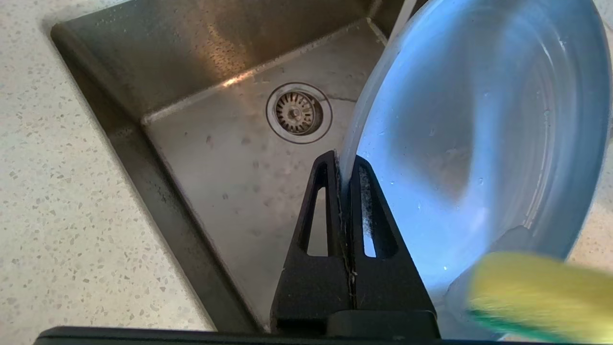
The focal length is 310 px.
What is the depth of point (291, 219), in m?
0.485
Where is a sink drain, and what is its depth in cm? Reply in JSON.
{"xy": [299, 110], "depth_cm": 53.3}
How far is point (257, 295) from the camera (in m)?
0.448
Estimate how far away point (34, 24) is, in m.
0.270
